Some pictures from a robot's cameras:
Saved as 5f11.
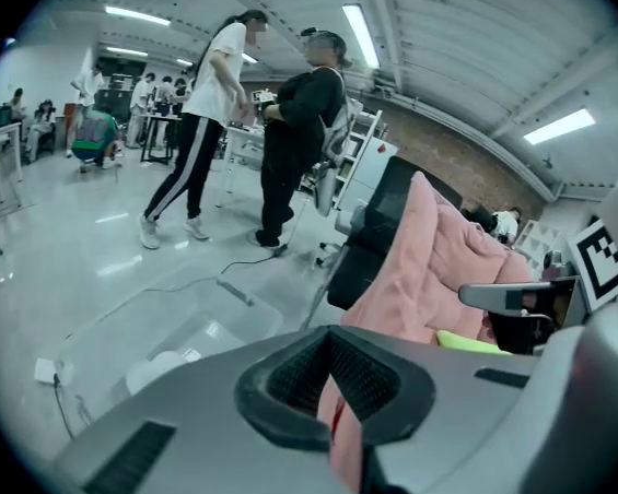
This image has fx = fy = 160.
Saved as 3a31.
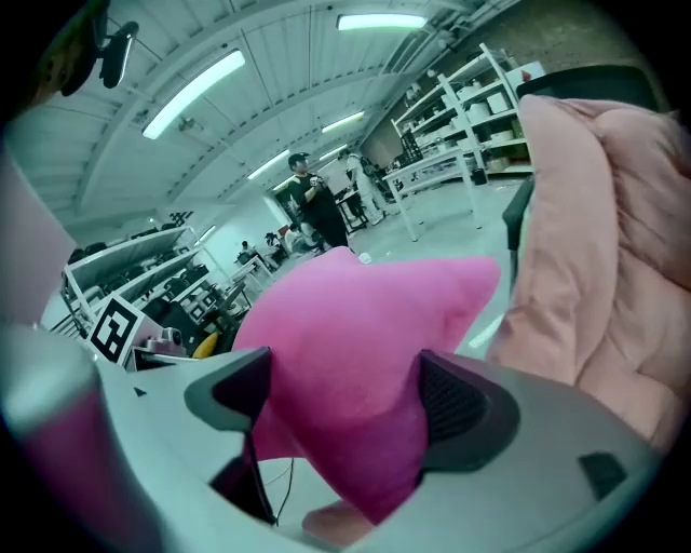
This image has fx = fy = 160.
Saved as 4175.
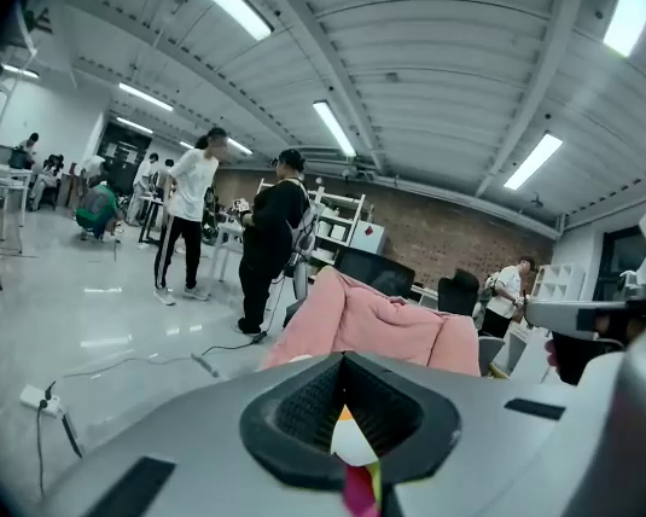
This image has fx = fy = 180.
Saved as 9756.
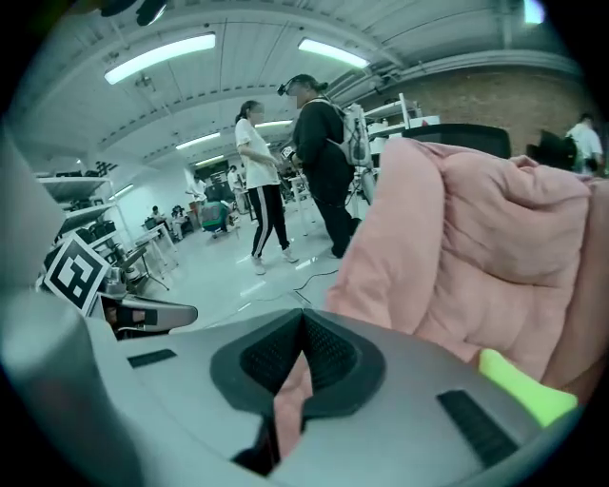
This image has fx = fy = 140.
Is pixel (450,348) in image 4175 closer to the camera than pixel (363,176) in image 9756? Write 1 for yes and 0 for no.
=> 1
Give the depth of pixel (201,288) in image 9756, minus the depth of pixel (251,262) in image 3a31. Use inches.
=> -68.4 in
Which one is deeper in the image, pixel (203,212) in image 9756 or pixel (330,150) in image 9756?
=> pixel (203,212) in image 9756
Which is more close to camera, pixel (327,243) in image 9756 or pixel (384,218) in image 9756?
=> pixel (384,218) in image 9756
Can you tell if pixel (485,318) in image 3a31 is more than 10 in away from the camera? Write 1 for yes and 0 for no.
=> 1
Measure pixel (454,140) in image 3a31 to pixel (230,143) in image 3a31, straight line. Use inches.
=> approx. 159.4 in
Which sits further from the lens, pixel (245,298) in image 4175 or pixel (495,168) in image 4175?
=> pixel (495,168) in image 4175
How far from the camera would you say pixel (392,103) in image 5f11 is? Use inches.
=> approx. 93.0 in
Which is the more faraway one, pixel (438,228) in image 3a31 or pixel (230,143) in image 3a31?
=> pixel (230,143) in image 3a31
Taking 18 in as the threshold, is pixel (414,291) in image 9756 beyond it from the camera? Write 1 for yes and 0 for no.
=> 0
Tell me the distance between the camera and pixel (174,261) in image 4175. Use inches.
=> approx. 89.1 in
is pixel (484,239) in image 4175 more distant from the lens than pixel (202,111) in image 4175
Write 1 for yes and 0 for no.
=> 0
